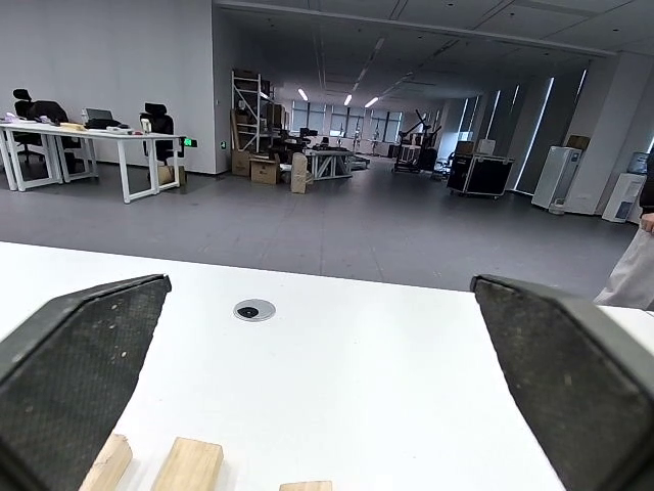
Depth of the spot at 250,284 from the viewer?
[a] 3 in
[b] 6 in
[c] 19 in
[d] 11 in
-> c
